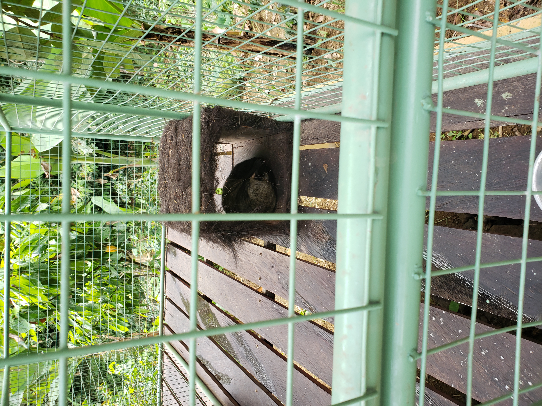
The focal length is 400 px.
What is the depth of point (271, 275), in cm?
120.3
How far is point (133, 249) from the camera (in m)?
1.86
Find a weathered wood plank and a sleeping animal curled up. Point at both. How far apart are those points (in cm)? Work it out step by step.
Weathered wood plank: pixel (259, 311), depth ≈ 125.1 cm
Sleeping animal curled up: pixel (250, 188), depth ≈ 104.6 cm
Difference in the image plane ≈ 38.1 cm
Depth difference = 125.1 − 104.6 = 20.5 cm
Distance = √(difference in the image plane² + depth difference²) = √(38.1² + 20.5²) = 43.3 cm
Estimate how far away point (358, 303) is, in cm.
46.7
